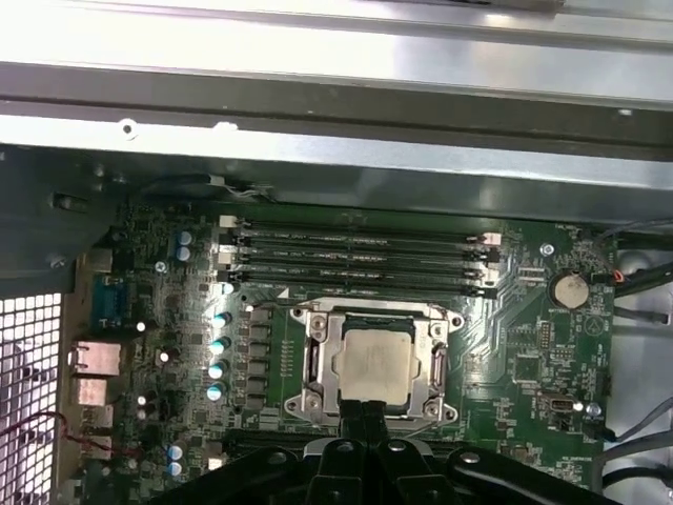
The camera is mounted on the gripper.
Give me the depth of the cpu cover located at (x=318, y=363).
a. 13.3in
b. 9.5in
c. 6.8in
b.
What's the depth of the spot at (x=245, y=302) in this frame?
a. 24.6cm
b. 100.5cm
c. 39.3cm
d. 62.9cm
a.
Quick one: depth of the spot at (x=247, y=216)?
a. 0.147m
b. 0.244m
b.
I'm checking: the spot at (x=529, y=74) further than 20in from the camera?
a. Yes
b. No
b.
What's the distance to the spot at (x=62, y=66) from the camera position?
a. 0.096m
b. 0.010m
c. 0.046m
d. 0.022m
a.
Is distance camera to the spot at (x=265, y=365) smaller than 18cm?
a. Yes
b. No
b.
